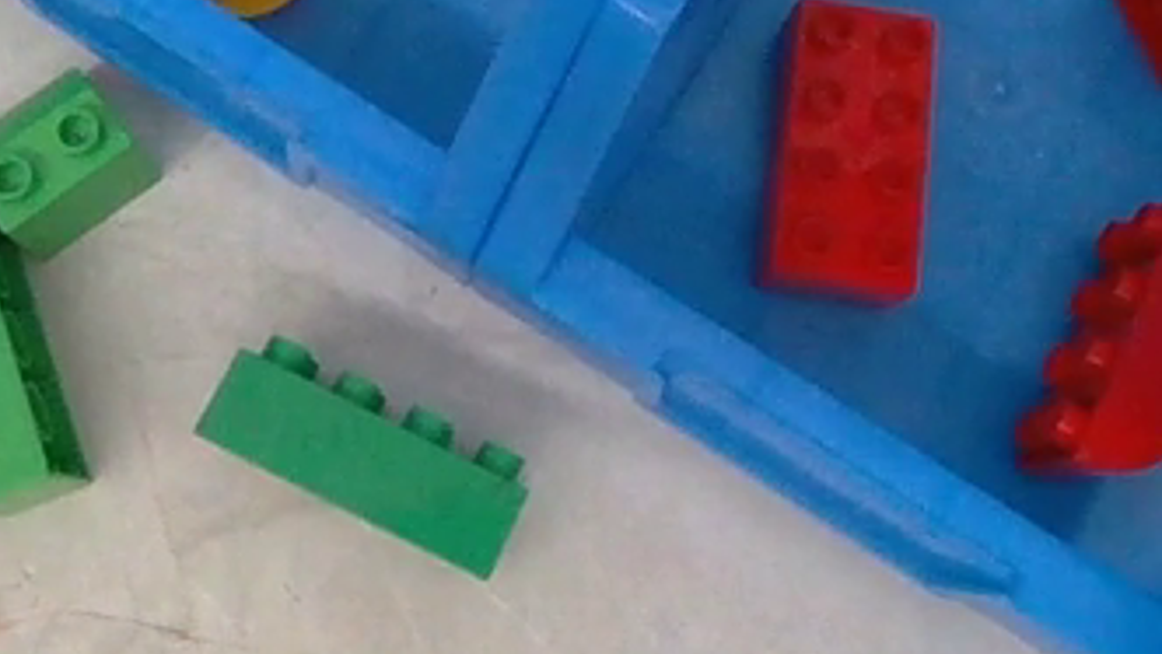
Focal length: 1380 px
**Question:** Which edge of the photo, right or left, is the green bar nearer to?
**Answer:** Left.

**Question:** Someone directly behind the camera, looking where it looks, wants to face the green bar. Should they turn left or right?
**Answer:** Left.

